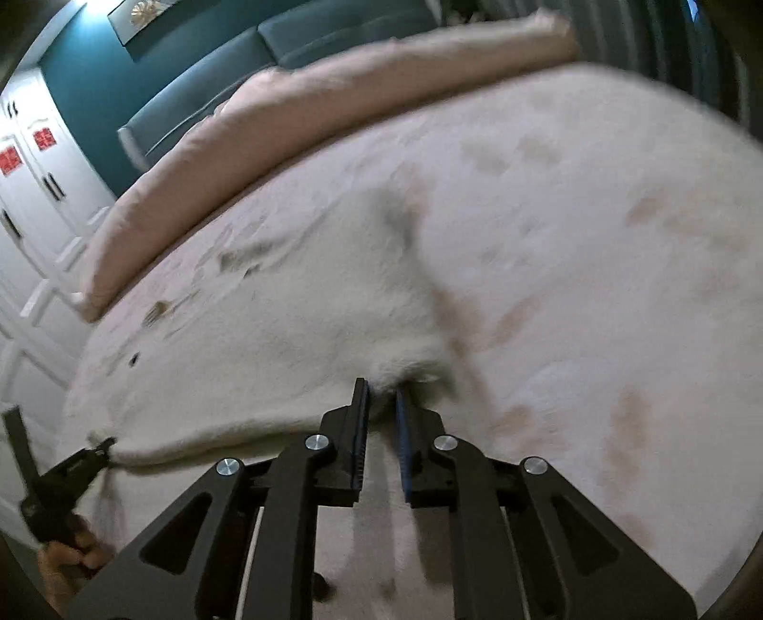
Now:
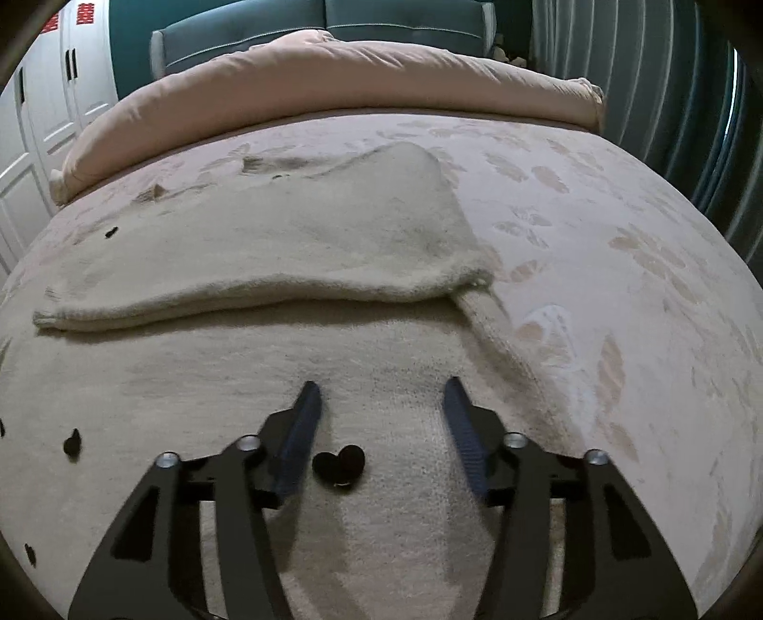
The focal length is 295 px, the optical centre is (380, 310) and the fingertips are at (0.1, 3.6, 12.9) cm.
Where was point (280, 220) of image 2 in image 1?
[252, 334]
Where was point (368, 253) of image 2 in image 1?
[325, 363]
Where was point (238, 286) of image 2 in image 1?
[226, 433]
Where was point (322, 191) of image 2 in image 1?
[282, 287]
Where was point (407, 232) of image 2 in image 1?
[355, 328]
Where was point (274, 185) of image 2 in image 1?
[244, 288]
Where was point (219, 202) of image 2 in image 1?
[206, 316]
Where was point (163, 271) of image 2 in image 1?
[176, 407]
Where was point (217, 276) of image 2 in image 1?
[211, 420]
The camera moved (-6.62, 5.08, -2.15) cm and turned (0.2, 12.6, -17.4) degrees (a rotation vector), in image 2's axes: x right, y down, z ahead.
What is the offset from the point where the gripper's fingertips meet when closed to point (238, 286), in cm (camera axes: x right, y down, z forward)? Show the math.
In image 1: (226, 433)
Lens distortion: too large to triangulate
Depth by eye: about 14.1 cm
Right of the camera: about -7.4 cm
Down from the camera: about -1.2 cm
From the fingertips = (right, down, depth) - fingertips = (-7.4, -1.2, 14.1) - (0.1, 3.6, 12.9) = (-7.5, -4.8, 1.2) cm
Between the fingers? no
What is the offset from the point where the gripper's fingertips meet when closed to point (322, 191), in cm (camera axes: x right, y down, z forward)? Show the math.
In image 1: (282, 287)
Lens distortion: small
Without the rotation = (282, 287) rotated by (-0.2, -12.6, 17.4) degrees = (217, 244)
Parallax in x = 217 - 322 = -105 px
Pixels from centre = 217 - 380 = -163 px
Depth = (focal length * move right - pixels from centre * move ahead) / parallax = (295 * (-6.62) - (-163) * (-2.15)) / (-105) = (-1952.9 - 350.45) / (-105) = -2303.35 / (-105) = 21.9 cm
Right of the camera: about -4.7 cm
Down from the camera: about -9.5 cm
From the fingertips = (right, down, depth) - fingertips = (-4.7, -9.5, 21.9) - (0.1, 3.6, 12.9) = (-4.8, -13.1, 9.0) cm
Between the fingers? no
